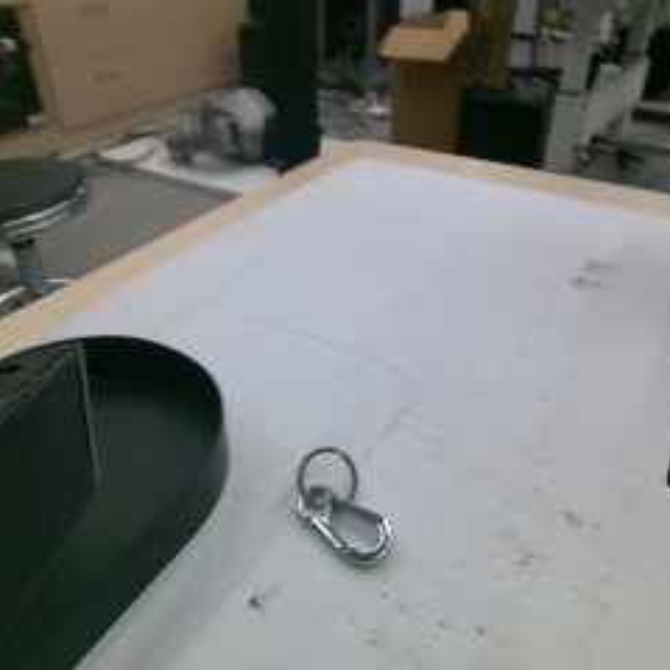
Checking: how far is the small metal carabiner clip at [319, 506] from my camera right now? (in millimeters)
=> The camera is 275 millimeters from the small metal carabiner clip at [319, 506].
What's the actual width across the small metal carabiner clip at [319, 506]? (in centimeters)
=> Around 1.9 centimeters, I'd say.
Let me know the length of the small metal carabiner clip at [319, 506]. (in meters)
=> around 0.045 meters
